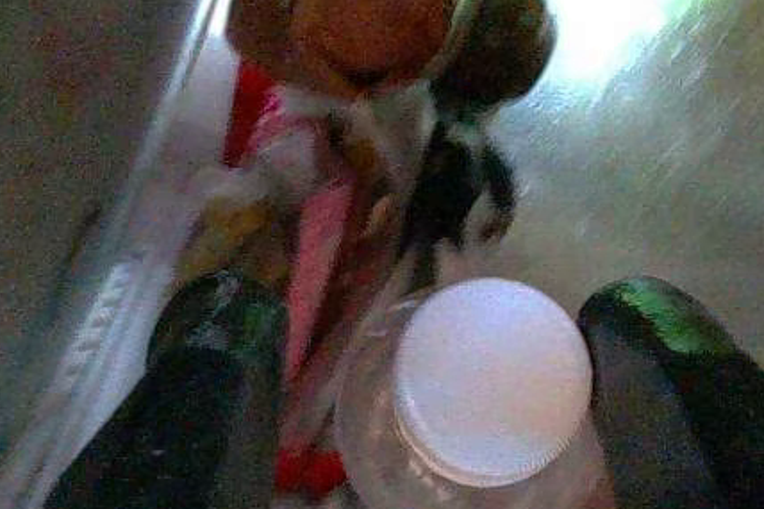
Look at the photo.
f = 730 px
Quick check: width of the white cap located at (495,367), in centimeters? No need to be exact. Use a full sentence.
Width-wise, the white cap located at (495,367) comes in at 3 centimeters.
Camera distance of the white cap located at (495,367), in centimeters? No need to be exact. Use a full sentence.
Measured from the camera, the white cap located at (495,367) is 10 centimeters away.
